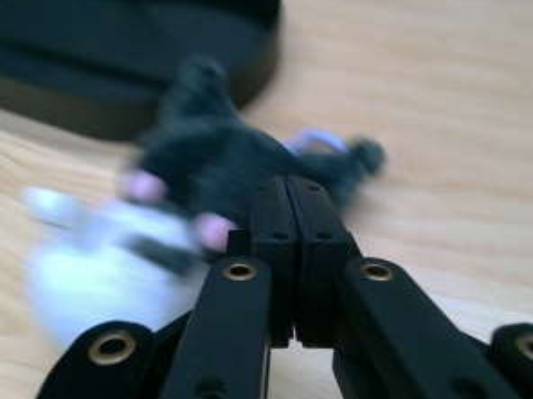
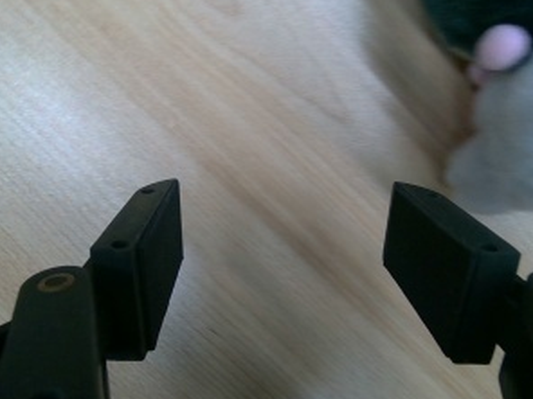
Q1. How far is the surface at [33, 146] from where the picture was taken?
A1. Seen from the camera, the surface at [33, 146] lies at a depth of 123 mm.

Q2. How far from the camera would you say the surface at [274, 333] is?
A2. The distance between the lens and the surface at [274, 333] is 129 mm.

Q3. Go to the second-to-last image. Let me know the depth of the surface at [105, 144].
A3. From the lens, the surface at [105, 144] is about 204 mm away.

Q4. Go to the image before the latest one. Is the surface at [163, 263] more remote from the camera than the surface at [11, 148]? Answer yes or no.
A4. No.

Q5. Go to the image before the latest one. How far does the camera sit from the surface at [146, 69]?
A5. The camera sees the surface at [146, 69] at a depth of 242 mm.

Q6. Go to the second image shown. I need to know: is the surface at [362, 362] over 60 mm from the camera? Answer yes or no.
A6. Yes.

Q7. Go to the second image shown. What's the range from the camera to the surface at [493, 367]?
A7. The estimated depth of the surface at [493, 367] from the camera is 132 mm.

